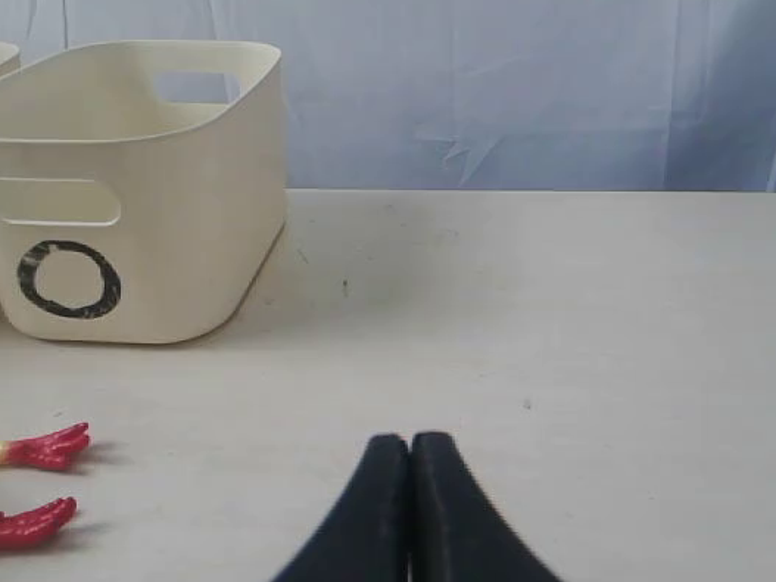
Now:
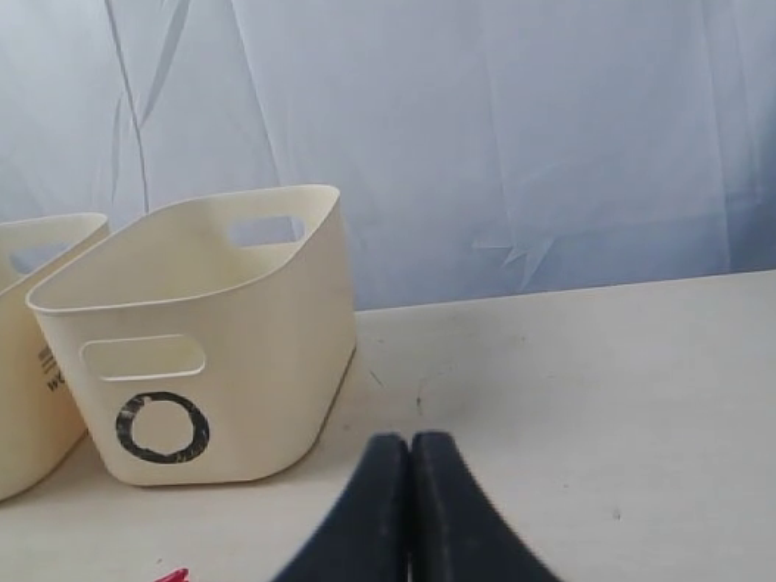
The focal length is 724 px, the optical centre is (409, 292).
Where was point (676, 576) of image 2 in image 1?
[575, 465]
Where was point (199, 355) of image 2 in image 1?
[113, 206]
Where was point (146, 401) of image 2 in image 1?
[52, 249]
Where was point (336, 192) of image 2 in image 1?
[277, 53]
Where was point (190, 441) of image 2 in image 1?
[99, 297]
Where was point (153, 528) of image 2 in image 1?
[55, 382]
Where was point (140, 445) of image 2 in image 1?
[44, 296]
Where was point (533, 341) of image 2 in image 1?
[465, 236]
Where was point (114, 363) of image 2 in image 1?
[17, 205]
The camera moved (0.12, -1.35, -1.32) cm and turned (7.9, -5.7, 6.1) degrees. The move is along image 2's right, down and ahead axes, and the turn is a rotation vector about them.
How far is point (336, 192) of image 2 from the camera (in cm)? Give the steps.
Same point in image 1: (277, 53)
Lens distortion: small
Without the rotation = (277, 53) rotated by (-7.9, 5.7, -6.1) degrees = (335, 173)
Disparity in y = 173 - 192 = -19 px
Pixels from centre = 173 - 292 = -119 px
Depth = (focal length * move down - pixels from centre * move ahead) / disparity = (724 * (-1.35) - (-119) * (-1.32)) / (-19) = (-977.4 - 157.08) / (-19) = -1134.48 / (-19) = 59.7 cm
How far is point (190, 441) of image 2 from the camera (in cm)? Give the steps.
Same point in image 1: (99, 297)
Lens distortion: small
Without the rotation = (99, 297) rotated by (-7.9, 5.7, -6.1) degrees = (185, 424)
Disparity in y = 424 - 441 = -17 px
Pixels from centre = 424 - 292 = 132 px
Depth = (focal length * move down - pixels from centre * move ahead) / disparity = (724 * (-1.35) - 132 * (-1.32)) / (-17) = (-977.4 - (-174.24)) / (-17) = -803.16 / (-17) = 47.2 cm
